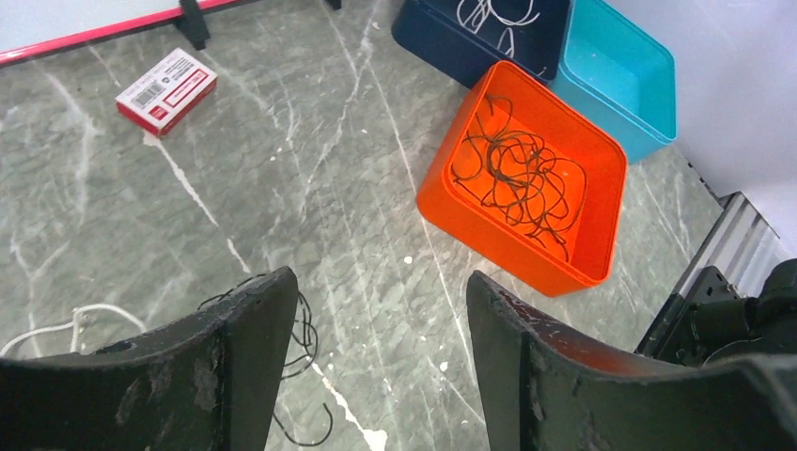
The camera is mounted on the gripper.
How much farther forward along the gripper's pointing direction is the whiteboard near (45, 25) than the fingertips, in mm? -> 205
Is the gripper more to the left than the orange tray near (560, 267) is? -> yes
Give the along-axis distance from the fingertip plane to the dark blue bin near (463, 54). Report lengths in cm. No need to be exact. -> 34
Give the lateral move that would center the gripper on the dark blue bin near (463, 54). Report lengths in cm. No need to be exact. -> right: 7
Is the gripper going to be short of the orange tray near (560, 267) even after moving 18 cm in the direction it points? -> no
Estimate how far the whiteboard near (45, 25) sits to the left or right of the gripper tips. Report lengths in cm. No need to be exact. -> left: 24
